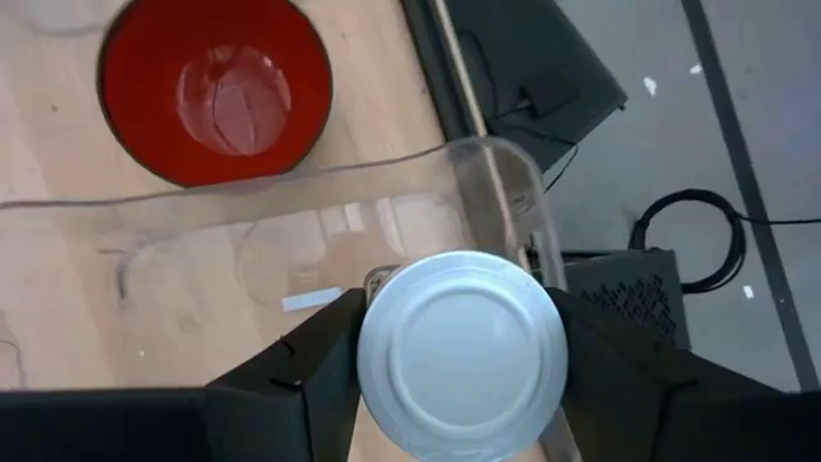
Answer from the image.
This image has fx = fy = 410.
- What's the camera depth reading for the red bowl seen at (214, 82)? Reply in plain English.
- Looks like 23.9 cm.
- Give the up/down error between the gripper's forward axis and the red bowl seen at (214, 82), measured in the wrist camera view. Reply in plain English.
- That's 5.3 cm up, gripper frame.
- left or right for the red bowl seen at (214, 82)
Reply in plain English.
- Confirmed: left.
